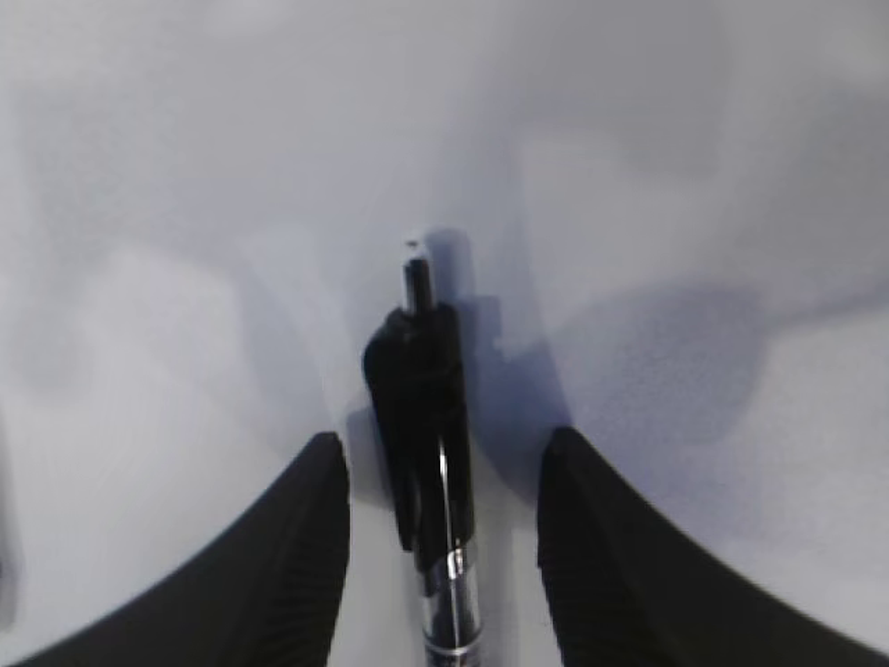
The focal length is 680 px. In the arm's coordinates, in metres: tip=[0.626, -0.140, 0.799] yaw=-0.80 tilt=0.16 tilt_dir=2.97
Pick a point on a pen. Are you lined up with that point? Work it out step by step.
Pen: at (411, 357)
Spot straight below the gripper: (440, 450)
Error right in the picture ≈ -0.005 m
Error up in the picture ≈ 0.023 m
Picture right, in the arm's axes = (cos(yaw), sin(yaw)) = (cos(-0.80), sin(-0.80)) = (0.697, -0.717)
Picture up, in the arm's axes = (-sin(yaw), cos(yaw)) = (0.717, 0.697)
Move = error right × picture right + error up × picture up = -0.005 × (0.697, -0.717) + 0.023 × (0.717, 0.697) = (0.013, 0.020) m
Goal = tip + move = (0.626, -0.140) + (0.013, 0.020) = (0.639, -0.120) m
Length of the move = √(0.013² + 0.020²) = 0.024 m
Lined up (within 0.02 m)? 0.024 ≥ 0.02, so no
